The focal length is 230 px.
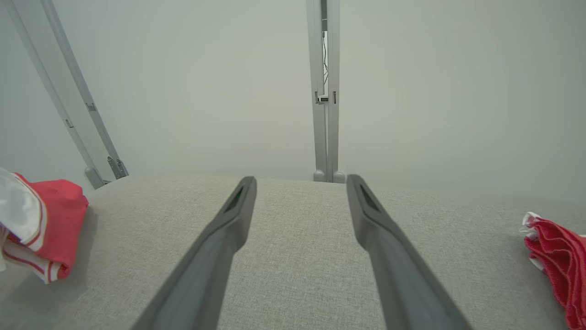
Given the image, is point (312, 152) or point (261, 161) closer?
point (312, 152)

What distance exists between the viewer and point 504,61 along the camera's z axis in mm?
493

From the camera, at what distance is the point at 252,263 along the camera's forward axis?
29.1cm

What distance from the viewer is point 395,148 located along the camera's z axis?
0.66 m

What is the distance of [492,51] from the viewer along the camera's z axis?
491 mm

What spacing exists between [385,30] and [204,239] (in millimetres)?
632

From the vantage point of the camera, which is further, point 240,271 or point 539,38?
point 539,38

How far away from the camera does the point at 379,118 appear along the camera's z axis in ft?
2.08

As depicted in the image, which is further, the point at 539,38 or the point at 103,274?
the point at 539,38

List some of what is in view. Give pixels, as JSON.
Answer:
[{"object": "garment", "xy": [40, 224]}]

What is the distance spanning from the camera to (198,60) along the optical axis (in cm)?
72.2

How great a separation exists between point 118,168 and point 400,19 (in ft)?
4.30

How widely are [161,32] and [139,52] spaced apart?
0.427 feet

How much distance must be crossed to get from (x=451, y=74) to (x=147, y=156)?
1.16m

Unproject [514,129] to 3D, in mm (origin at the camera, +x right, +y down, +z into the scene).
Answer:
(545, -86, 543)

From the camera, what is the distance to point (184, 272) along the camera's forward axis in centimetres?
6.2

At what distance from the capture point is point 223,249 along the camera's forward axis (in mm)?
74

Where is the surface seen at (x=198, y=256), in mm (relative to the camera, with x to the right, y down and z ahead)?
(-29, 28, 68)
